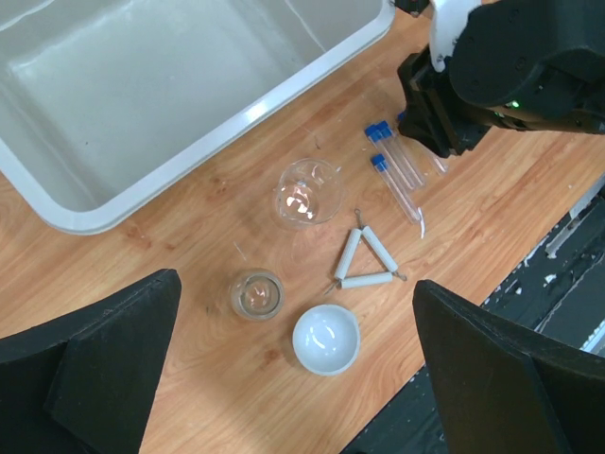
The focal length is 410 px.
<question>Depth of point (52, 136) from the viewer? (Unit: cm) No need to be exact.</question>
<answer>36 cm</answer>
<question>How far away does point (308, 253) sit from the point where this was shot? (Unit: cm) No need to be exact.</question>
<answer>41 cm</answer>
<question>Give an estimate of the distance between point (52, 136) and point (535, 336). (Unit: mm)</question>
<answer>401 mm</answer>
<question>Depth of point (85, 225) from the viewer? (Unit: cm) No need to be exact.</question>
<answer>24 cm</answer>
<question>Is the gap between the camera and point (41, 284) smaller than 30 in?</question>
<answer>yep</answer>
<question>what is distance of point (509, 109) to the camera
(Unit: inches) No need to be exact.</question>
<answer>9 in</answer>
